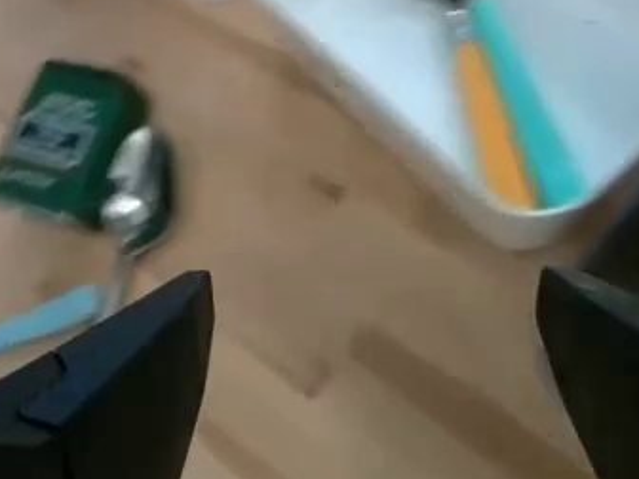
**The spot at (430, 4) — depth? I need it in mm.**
310 mm

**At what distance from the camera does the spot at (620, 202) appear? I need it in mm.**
264 mm

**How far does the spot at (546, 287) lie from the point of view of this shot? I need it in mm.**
111 mm

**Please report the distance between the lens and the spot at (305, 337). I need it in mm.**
285 mm

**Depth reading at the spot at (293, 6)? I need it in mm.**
322 mm

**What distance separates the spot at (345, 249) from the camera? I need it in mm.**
292 mm

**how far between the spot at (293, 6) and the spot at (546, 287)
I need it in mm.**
255 mm

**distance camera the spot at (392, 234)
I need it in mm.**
288 mm

